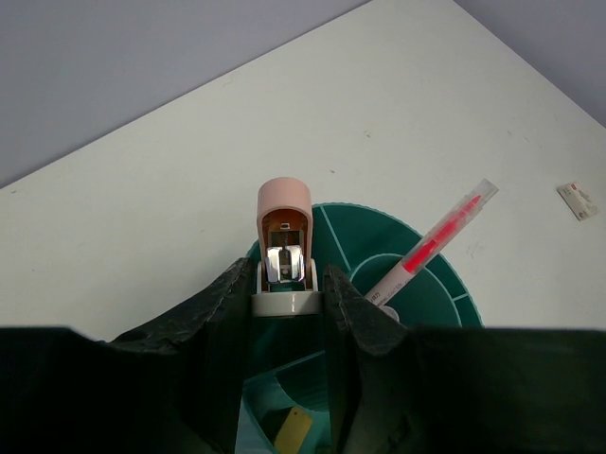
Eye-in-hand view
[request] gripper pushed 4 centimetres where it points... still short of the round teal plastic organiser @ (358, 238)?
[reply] Yes
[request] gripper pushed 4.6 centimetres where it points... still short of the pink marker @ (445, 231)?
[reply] No
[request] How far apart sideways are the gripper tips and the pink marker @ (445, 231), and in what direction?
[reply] 2.7 inches right
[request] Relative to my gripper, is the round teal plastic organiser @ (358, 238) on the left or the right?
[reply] Right
